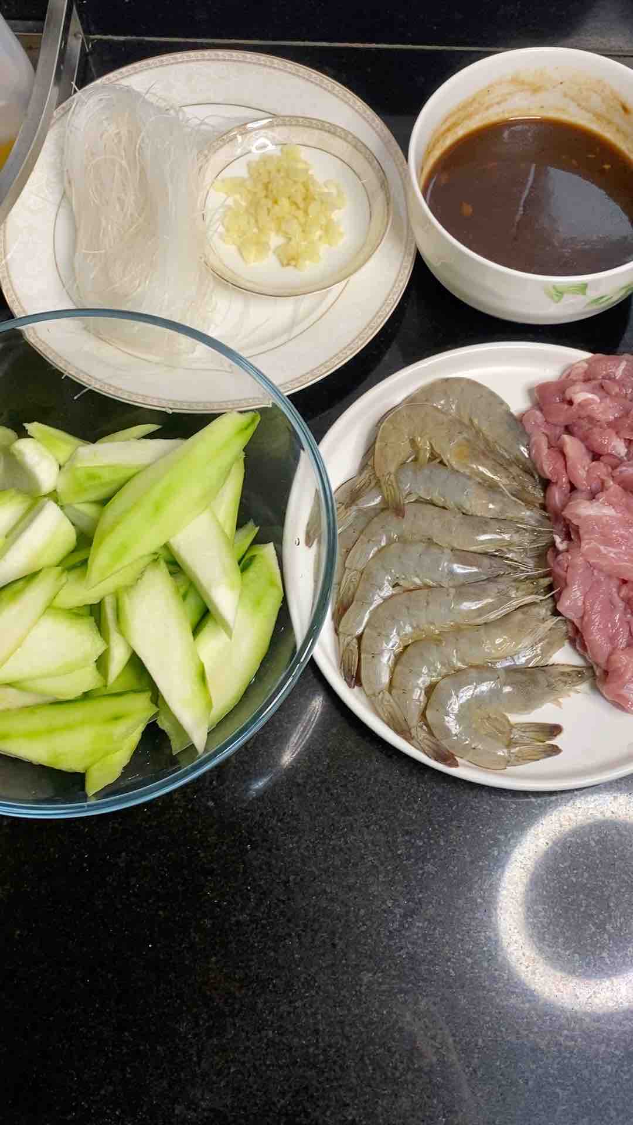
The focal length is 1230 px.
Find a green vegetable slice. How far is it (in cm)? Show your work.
Location: (239, 647)
Endpoints: (178, 753), (273, 546)
Size in pixels = √((273 − 178)² + (753 − 546)²) = 228 px
True size ≈ 10.1 cm
Distance = focal length × true size / size in pixels = 1230 × 10.1 / 228 = 54.5 cm
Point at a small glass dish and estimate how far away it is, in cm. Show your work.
Location: (326, 167)
Endpoints: (208, 229), (384, 178)
Size in pixels = √((384 − 208)² + (229 − 178)²) = 183 px
True size ≈ 9.5 cm
Distance = focal length × true size / size in pixels = 1230 × 9.5 / 183 = 63.9 cm
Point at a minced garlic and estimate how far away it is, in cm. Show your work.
Location: (282, 211)
Endpoints: (214, 188), (341, 228)
Size in pixels = √((341 − 214)² + (228 − 188)²) = 133 px
True size ≈ 6.9 cm
Distance = focal length × true size / size in pixels = 1230 × 6.9 / 133 = 63.8 cm
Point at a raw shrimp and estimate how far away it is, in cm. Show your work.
Location: (441, 535)
Endpoints: (348, 556), (551, 531)
Size in pixels = √((551 − 348)² + (556 − 531)²) = 205 px
True size ≈ 9.9 cm
Distance = focal length × true size / size in pixels = 1230 × 9.9 / 205 = 59.4 cm
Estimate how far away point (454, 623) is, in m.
0.590
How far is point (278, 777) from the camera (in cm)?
59.4
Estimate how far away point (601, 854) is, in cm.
58.2
